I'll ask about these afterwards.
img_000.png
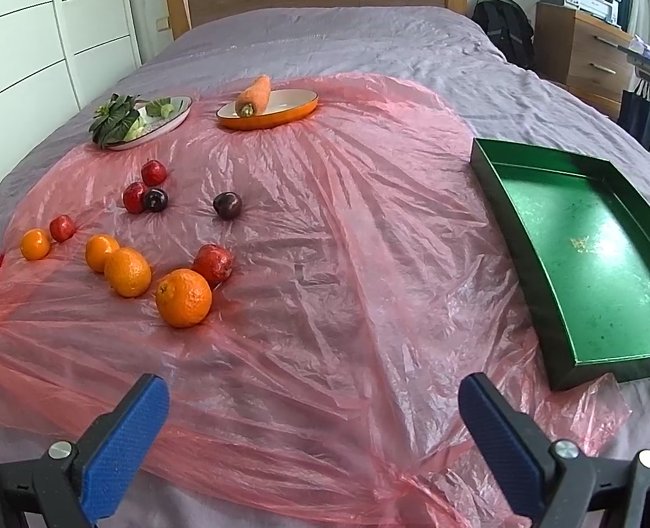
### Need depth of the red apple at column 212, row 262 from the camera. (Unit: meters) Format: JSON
{"result_m": 0.260}

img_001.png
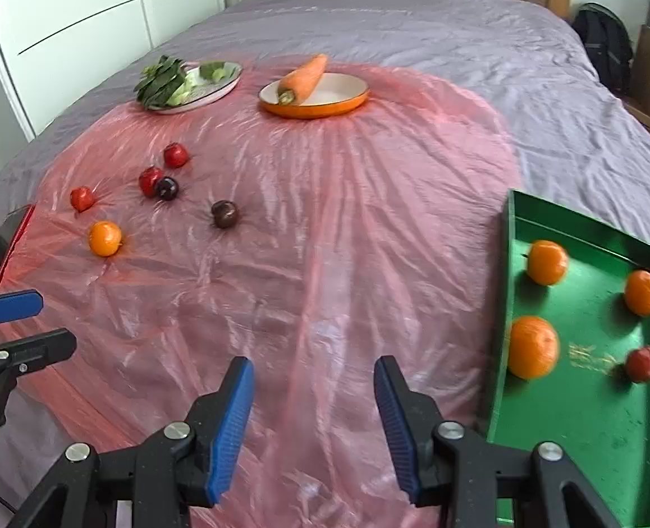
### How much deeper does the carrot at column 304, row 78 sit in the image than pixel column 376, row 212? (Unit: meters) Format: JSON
{"result_m": 0.158}

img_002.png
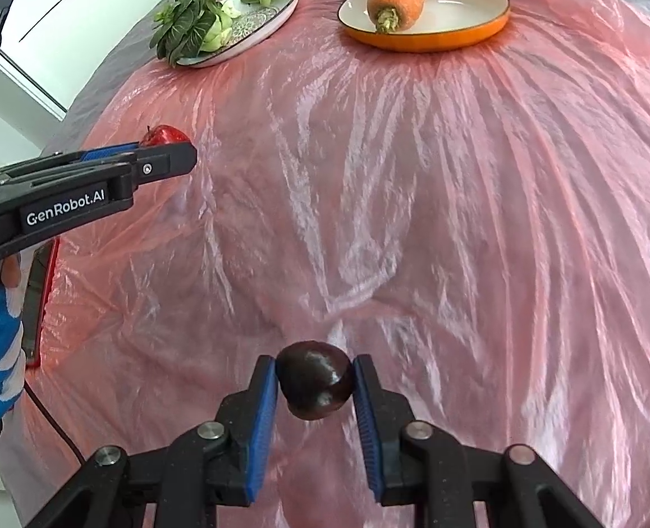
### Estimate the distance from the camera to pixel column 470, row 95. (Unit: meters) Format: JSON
{"result_m": 0.200}

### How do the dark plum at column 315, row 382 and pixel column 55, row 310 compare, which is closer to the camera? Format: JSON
{"result": "dark plum at column 315, row 382"}

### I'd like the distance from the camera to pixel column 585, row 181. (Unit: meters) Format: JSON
{"result_m": 0.152}

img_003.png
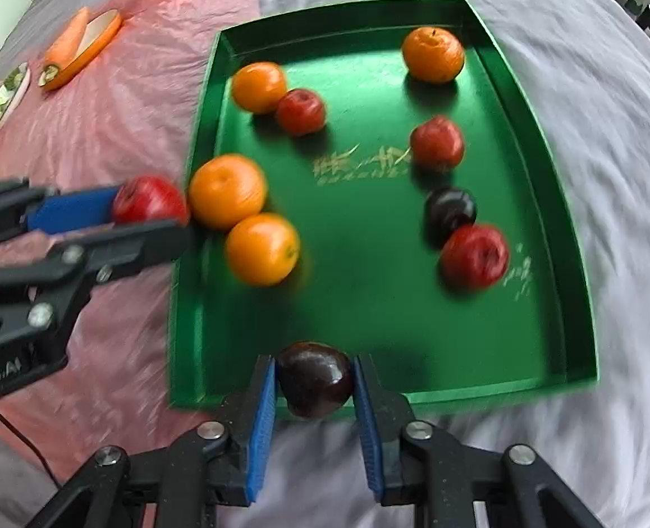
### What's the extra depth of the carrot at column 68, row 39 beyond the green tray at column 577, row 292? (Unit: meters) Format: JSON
{"result_m": 0.192}

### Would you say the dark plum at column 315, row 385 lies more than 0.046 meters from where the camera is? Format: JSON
{"result": true}

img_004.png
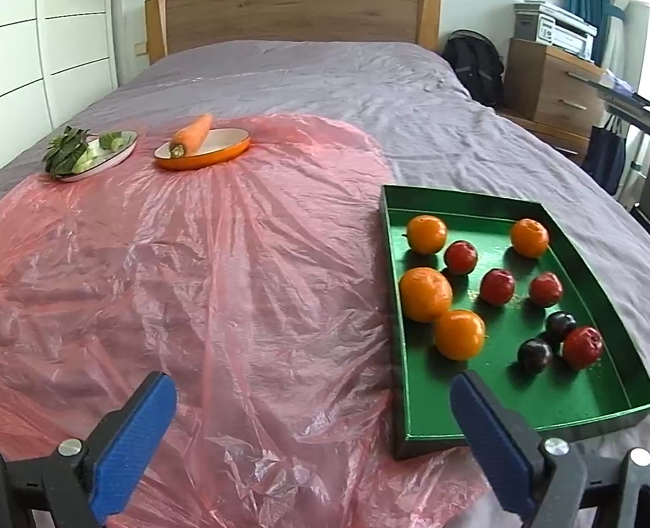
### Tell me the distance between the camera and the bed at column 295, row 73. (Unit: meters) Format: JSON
{"result_m": 1.107}

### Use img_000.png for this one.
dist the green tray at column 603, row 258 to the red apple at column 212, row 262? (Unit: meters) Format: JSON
{"result_m": 0.360}

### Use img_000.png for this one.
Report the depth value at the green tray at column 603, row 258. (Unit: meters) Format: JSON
{"result_m": 0.254}

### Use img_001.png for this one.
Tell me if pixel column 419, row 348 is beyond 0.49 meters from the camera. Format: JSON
{"result": false}

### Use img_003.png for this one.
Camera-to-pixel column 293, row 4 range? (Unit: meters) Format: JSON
{"result_m": 0.281}

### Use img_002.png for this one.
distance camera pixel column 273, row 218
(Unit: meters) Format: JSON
{"result_m": 0.217}

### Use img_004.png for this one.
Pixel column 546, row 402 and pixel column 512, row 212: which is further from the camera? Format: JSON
{"result": "pixel column 512, row 212"}

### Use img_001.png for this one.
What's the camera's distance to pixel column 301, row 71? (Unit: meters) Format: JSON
{"result_m": 0.482}

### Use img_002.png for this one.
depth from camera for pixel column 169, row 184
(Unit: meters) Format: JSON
{"result_m": 0.265}

